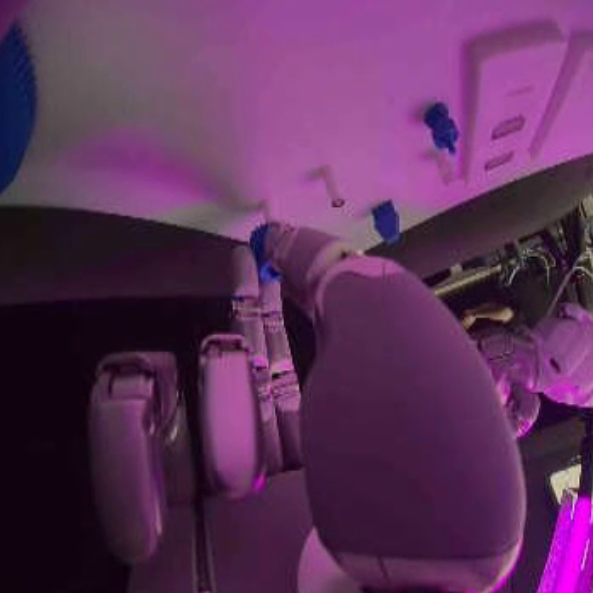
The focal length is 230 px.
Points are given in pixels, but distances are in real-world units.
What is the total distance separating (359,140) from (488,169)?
0.393 feet

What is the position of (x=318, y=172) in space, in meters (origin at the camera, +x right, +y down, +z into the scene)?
(0.012, -0.059, 0.130)

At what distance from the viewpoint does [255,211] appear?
0.15 meters

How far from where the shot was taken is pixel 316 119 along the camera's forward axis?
0.10 m

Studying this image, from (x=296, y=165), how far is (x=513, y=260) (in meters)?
1.41

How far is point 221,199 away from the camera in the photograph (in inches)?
4.99

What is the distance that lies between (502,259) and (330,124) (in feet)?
5.01

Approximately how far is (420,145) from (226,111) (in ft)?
0.37

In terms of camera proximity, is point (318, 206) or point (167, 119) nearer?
point (167, 119)

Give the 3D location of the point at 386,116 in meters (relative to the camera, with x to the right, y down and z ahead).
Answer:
(0.043, -0.074, 0.098)

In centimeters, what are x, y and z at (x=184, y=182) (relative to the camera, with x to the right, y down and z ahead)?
(-5.7, -4.7, 10.5)

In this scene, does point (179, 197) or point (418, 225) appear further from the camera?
point (418, 225)

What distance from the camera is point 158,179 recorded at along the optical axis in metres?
0.10

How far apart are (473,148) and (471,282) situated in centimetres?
147.6

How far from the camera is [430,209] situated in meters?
0.20

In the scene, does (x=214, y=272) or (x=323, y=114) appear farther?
(x=214, y=272)

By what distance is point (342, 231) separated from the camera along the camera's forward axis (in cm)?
21.0

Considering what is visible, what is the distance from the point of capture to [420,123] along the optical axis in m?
0.10

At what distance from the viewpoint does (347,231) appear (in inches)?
8.41

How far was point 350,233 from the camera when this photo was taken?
0.714ft

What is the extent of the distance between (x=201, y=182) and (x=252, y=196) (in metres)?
0.03

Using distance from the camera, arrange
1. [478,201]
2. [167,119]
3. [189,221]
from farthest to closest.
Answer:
[478,201] > [189,221] > [167,119]

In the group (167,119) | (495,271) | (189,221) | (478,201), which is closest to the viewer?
(167,119)
